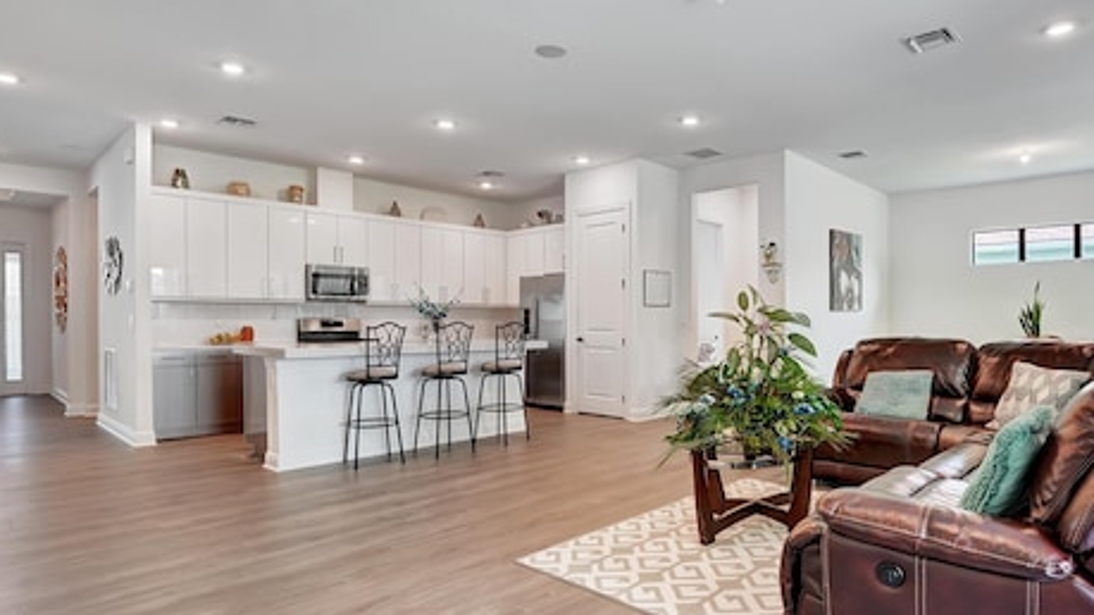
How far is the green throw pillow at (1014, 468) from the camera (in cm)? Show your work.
Edges: (1038, 405), (990, 517)
True size ≈ 33.2 cm
Apparent size = √((1038 - 990)² + (517 - 405)²) = 122 px
Focal length ≈ 670 px
Depth = focal length · true size / apparent size = 670 · 33.2 / 122 = 182.3 cm
